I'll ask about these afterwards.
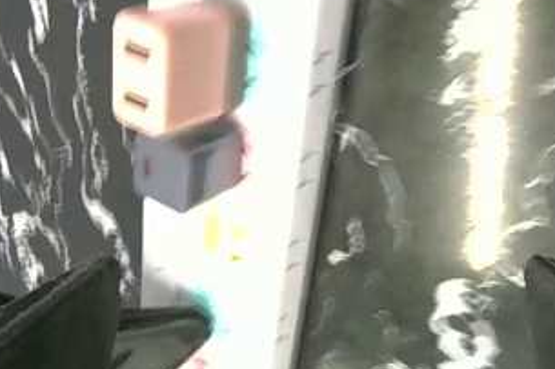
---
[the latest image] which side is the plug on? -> left
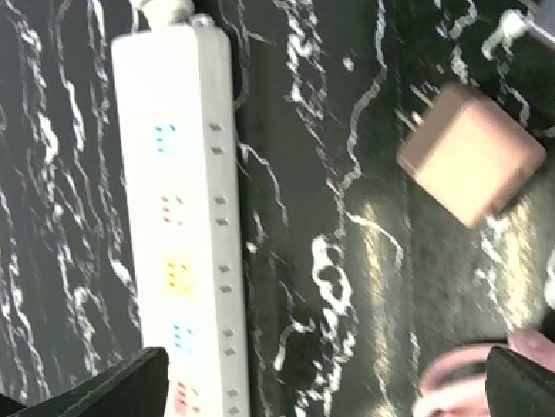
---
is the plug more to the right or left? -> right
